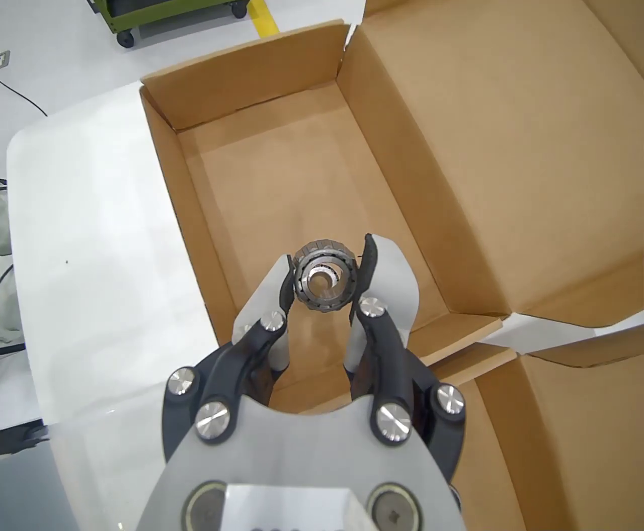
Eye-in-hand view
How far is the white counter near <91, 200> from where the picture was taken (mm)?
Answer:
approximately 253 millimeters
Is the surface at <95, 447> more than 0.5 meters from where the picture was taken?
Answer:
no
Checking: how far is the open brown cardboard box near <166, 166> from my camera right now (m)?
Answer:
approximately 0.201 meters
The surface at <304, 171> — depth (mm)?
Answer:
approximately 260 millimeters
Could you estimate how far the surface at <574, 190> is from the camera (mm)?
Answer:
approximately 168 millimeters
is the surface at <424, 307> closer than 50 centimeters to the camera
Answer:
yes
